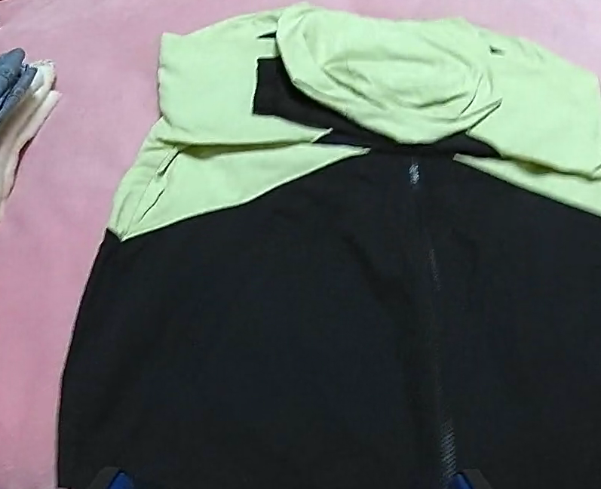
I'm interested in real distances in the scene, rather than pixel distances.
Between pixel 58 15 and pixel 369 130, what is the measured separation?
0.685 meters

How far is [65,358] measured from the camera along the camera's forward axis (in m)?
0.362

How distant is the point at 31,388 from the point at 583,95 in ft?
2.442

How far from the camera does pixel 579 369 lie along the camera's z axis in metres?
0.340

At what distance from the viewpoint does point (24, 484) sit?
0.307 metres

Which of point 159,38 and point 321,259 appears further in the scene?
point 159,38

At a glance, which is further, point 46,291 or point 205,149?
point 205,149

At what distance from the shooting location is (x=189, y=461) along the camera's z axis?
31.3 centimetres

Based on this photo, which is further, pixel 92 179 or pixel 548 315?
pixel 92 179

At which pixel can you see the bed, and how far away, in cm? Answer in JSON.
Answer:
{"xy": [1, 325], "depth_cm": 38.0}

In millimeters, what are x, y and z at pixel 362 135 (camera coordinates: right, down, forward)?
(65, -118, 486)

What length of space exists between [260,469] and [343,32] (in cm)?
54.9

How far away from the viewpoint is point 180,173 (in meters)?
0.467

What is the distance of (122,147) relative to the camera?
49.9cm

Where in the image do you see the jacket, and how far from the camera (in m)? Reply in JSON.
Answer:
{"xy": [386, 325], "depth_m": 0.367}

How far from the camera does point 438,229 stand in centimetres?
41.9

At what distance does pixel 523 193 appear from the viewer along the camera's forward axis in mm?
441

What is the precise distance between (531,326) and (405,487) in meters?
0.176

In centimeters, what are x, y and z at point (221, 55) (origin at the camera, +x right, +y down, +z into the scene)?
(-10.0, -25.6, 57.9)
